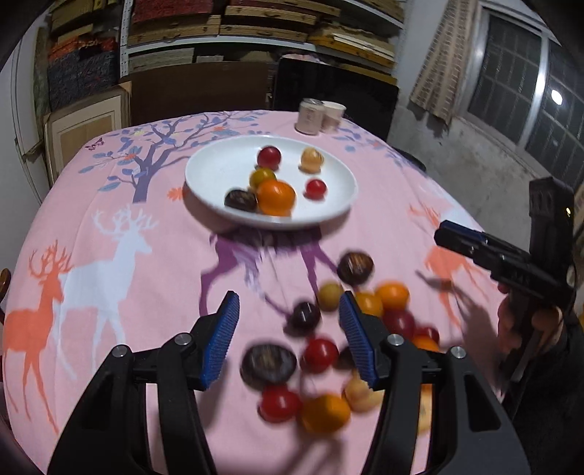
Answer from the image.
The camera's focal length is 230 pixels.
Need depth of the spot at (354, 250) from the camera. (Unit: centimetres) 24.7
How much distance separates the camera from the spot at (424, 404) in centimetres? 12.0
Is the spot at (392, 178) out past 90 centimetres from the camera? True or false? False.
